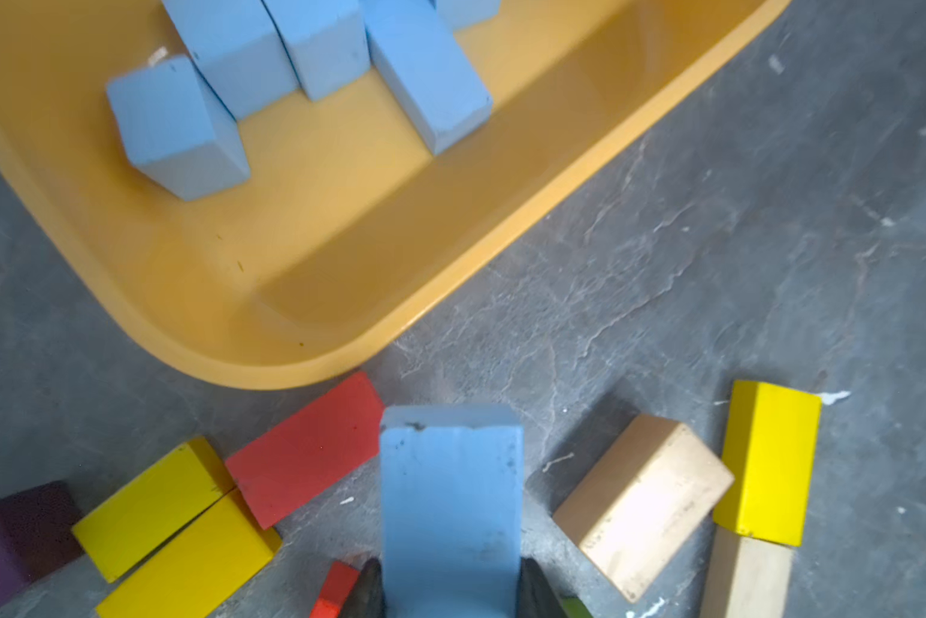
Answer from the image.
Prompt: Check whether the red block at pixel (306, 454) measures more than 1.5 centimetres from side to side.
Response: Yes.

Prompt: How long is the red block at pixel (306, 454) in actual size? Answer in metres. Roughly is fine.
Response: It comes to about 0.06 metres.

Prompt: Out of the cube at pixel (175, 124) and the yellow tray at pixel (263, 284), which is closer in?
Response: That's the cube.

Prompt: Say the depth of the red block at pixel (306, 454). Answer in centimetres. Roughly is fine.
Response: Maybe 15 centimetres.

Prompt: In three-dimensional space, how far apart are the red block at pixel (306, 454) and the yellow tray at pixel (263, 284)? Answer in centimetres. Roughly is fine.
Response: Just about 7 centimetres.

